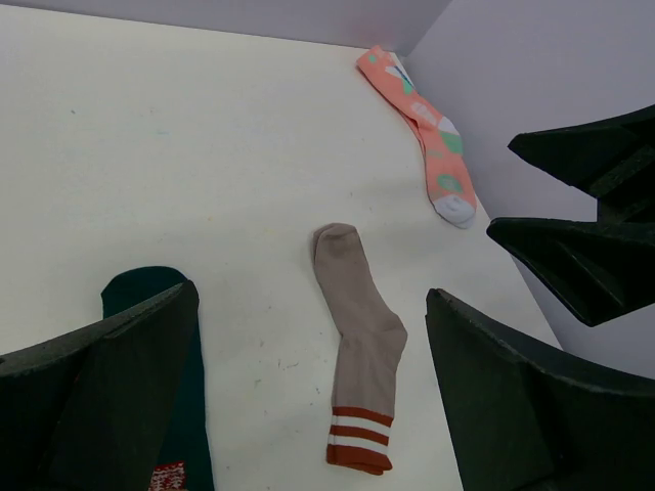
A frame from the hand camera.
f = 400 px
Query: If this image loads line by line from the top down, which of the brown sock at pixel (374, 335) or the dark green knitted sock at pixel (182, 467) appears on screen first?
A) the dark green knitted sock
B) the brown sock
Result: B
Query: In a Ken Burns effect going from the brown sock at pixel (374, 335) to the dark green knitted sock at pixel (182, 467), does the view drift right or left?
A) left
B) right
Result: A
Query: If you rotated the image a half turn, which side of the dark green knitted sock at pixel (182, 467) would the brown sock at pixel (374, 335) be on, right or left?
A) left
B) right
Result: A
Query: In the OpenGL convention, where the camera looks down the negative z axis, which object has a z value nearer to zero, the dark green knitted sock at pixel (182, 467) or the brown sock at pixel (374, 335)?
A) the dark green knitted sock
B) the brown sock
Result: A
